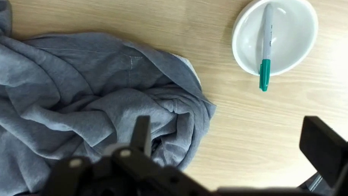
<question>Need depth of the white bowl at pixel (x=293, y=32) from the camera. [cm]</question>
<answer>44.5 cm</answer>
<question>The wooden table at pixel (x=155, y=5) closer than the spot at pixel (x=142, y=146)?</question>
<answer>Nope</answer>
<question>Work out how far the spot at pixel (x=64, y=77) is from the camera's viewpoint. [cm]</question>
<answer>45.7 cm</answer>
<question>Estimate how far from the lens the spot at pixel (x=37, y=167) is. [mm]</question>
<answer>489 mm</answer>
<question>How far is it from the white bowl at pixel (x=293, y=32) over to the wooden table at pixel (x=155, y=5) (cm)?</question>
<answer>22.4 cm</answer>
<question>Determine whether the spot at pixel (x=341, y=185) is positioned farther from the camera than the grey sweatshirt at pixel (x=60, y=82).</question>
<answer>Nope</answer>
